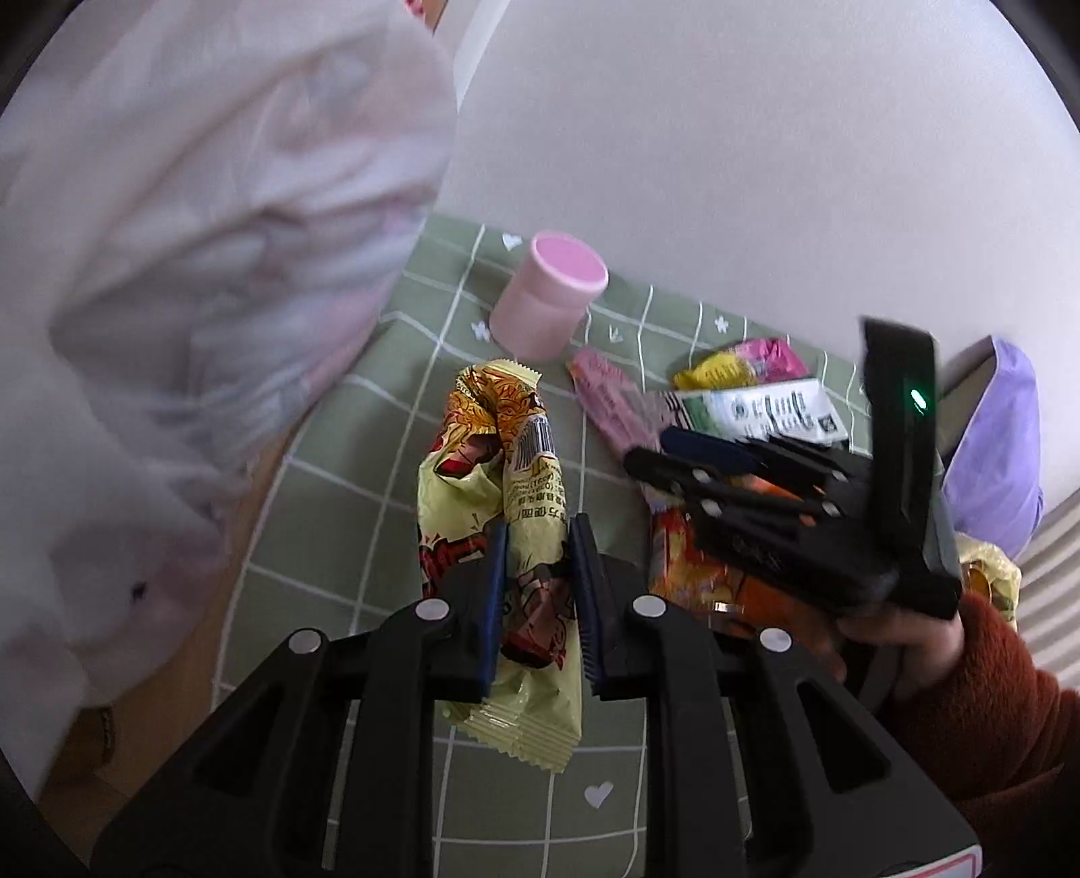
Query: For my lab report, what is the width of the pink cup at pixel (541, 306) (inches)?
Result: 1.9 in
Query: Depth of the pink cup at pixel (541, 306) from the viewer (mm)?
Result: 227 mm
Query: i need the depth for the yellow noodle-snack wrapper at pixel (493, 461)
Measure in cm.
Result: 13.8 cm
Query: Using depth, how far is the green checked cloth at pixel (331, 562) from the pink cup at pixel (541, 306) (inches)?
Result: 6.7 in
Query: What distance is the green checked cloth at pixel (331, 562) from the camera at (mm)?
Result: 146 mm
